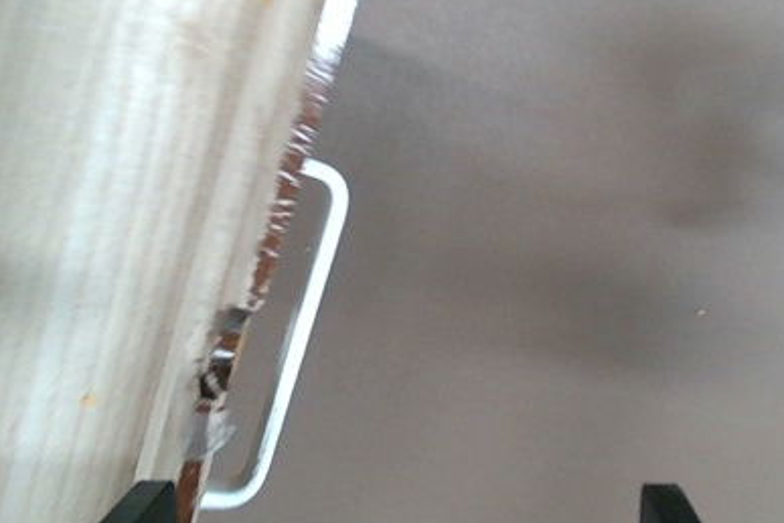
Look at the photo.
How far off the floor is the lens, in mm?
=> It's 490 millimeters up.
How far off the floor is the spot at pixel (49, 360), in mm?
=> Its height is 109 millimeters.
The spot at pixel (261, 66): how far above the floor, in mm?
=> It's 134 millimeters up.
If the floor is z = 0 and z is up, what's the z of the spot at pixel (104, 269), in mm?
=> It's 110 millimeters up.
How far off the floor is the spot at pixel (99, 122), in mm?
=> Its height is 110 millimeters.
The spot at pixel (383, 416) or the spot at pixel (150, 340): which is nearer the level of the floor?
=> The spot at pixel (383, 416) is lower.
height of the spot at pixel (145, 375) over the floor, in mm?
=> It's 111 millimeters up.
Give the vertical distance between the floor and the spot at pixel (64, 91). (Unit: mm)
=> It's 111 millimeters up.
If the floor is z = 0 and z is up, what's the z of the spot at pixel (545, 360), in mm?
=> It's 0 millimeters up.
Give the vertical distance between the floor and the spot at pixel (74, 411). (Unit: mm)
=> Its height is 109 millimeters.
